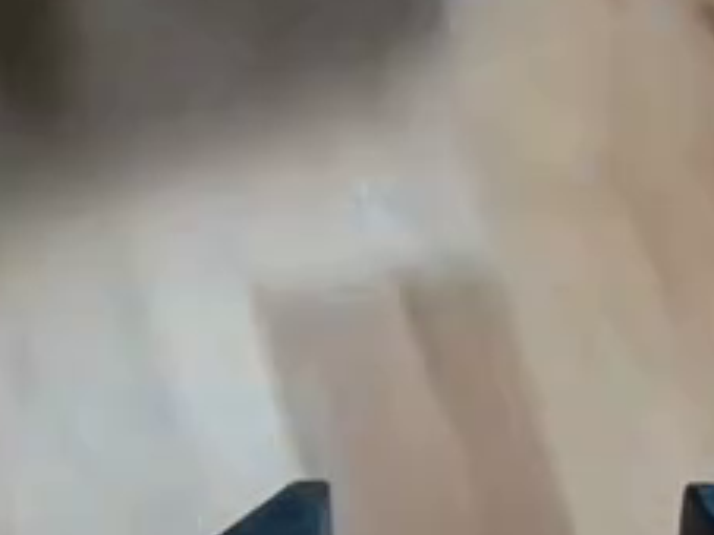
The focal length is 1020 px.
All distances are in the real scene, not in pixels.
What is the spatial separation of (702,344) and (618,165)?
0.125 feet

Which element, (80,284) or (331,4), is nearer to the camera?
(80,284)

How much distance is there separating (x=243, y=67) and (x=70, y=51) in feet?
0.092

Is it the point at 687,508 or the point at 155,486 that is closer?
the point at 687,508

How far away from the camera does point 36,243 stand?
0.158m

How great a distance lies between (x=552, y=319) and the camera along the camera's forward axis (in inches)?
7.10

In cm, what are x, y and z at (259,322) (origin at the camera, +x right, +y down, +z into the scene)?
(-1.5, 0.9, 16.4)

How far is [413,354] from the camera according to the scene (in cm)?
17.0

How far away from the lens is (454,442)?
16.7 cm

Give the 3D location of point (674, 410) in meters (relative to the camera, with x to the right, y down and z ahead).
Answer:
(0.058, 0.026, 0.182)

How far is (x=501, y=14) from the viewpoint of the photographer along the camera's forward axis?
7.87 inches

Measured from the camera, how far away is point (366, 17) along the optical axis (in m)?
0.190

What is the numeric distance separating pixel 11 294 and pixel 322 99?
6.2cm

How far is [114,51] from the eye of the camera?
0.172 meters

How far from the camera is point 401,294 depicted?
0.568ft

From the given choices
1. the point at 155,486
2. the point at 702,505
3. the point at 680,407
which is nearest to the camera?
the point at 702,505

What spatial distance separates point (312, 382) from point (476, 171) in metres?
0.051

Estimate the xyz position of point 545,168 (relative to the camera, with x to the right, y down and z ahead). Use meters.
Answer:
(0.035, -0.018, 0.191)

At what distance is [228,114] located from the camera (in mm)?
175

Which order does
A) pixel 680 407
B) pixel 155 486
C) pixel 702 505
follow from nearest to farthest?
pixel 702 505 < pixel 155 486 < pixel 680 407

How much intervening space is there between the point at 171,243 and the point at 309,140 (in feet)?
0.102

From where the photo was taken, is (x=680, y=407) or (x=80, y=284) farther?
(x=680, y=407)
